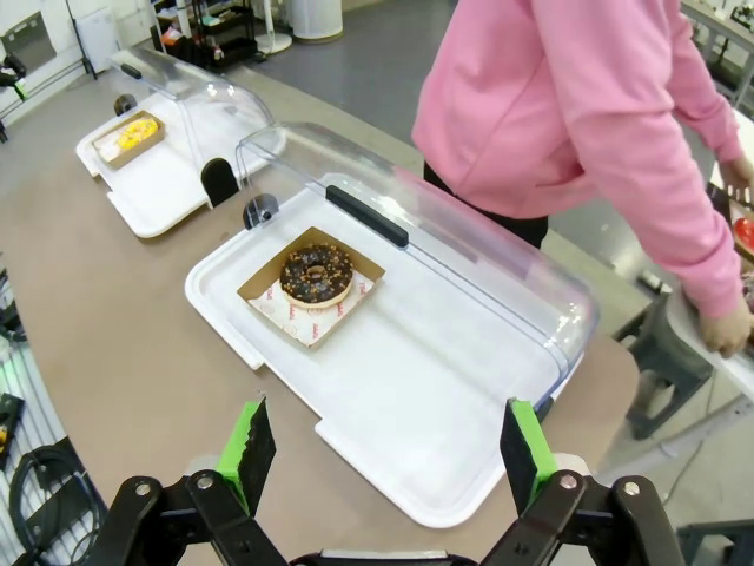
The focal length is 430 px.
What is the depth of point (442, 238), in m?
0.35
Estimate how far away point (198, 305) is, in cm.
51.1
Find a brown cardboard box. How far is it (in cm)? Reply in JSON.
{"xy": [260, 288], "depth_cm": 53.8}
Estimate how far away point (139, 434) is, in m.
0.44
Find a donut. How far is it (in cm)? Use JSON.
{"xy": [318, 271], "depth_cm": 53.7}
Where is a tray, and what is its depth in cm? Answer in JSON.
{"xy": [398, 395], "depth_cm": 46.9}
